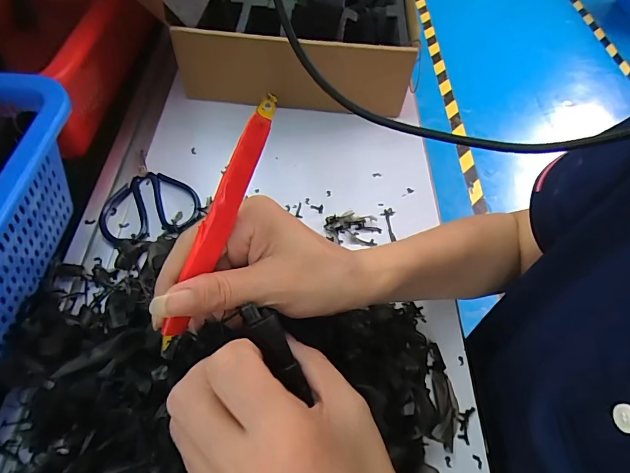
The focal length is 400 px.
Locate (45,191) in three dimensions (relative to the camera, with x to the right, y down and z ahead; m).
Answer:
(-0.209, -0.035, 0.310)

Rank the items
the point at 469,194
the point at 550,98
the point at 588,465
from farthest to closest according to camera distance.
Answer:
the point at 550,98 > the point at 469,194 > the point at 588,465

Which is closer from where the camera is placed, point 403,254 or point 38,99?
point 403,254

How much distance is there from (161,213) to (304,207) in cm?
13.6

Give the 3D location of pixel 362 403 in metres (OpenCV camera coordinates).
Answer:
(0.023, 0.080, 0.191)

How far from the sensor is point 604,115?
173.6cm

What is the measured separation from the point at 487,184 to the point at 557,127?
584 millimetres

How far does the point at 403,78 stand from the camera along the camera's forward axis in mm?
442

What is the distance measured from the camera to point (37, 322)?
27.2 cm

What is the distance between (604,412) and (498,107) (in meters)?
1.767

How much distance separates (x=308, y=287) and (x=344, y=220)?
18.6cm

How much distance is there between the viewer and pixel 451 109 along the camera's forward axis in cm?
167.7

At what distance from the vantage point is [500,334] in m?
0.304

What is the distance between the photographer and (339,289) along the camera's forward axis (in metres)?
0.210

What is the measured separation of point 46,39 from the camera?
0.649 meters

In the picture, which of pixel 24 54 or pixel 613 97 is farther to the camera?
pixel 613 97

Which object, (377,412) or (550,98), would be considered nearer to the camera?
(377,412)

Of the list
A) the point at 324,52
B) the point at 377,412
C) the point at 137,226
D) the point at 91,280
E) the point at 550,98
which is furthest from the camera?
the point at 550,98

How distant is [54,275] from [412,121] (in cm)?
40.1

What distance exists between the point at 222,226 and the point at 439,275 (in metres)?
0.161

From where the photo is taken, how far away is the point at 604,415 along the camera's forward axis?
0.186 m

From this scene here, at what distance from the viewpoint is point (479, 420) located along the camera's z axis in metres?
0.289

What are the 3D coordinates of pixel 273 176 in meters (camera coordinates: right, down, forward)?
(-0.044, -0.063, 0.418)
